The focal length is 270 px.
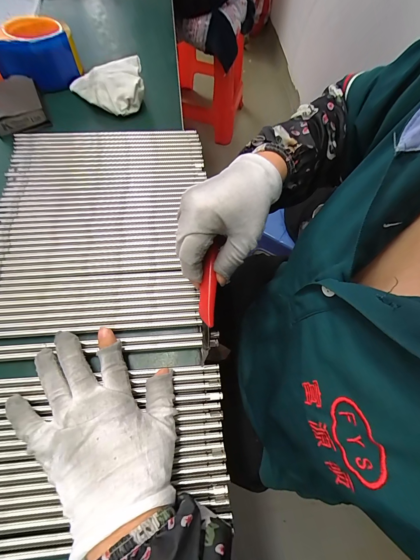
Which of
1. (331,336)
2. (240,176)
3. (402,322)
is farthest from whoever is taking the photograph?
(240,176)

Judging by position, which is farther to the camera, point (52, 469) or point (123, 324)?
point (123, 324)

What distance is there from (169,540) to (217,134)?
5.048 ft

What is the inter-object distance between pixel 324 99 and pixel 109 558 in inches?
16.83

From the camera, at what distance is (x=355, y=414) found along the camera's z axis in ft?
0.486

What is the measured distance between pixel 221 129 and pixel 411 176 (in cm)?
143.4

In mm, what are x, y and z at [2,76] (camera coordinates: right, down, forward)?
(-287, -278, 396)

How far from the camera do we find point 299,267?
0.773 ft

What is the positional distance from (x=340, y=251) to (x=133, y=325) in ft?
0.912

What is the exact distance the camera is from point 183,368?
0.248 m

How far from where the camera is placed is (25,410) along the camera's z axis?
8.61 inches

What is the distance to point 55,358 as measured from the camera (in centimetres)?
24.0

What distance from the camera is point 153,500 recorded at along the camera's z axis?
0.538 ft

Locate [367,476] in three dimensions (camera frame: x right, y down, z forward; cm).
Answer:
(9.1, 11.4, 14.2)

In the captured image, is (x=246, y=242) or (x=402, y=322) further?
(x=246, y=242)

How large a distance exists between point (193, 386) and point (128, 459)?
0.260 ft

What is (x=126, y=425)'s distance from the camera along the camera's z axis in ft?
0.645

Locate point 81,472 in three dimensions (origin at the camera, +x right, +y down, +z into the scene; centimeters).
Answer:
(-9.1, 13.8, 18.1)

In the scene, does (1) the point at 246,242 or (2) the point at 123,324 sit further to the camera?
(2) the point at 123,324

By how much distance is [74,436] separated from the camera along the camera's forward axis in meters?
0.193

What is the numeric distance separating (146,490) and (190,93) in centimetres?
175.0

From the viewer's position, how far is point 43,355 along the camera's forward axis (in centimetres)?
23.9

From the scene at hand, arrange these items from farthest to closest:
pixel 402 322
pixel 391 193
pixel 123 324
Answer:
pixel 123 324 → pixel 391 193 → pixel 402 322
